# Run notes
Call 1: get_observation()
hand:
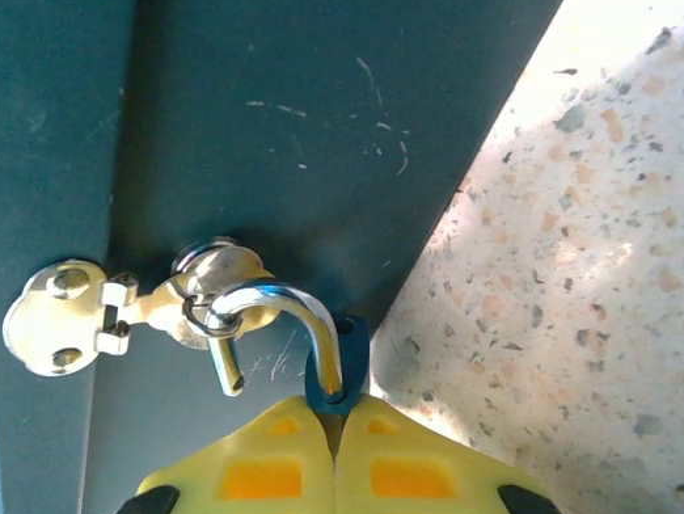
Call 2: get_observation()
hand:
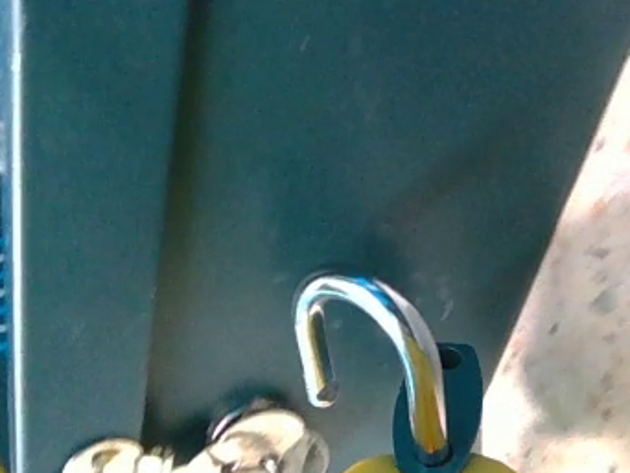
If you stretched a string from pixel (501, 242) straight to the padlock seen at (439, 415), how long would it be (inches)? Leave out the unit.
1.2
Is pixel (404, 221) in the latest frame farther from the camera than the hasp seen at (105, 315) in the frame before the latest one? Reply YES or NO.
YES
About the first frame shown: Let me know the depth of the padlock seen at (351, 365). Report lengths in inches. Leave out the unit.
3.6
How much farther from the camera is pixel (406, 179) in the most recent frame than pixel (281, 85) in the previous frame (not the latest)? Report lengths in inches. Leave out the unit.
1.1
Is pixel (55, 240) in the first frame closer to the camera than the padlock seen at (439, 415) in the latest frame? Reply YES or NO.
YES
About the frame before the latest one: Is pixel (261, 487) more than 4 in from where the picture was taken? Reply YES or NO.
NO
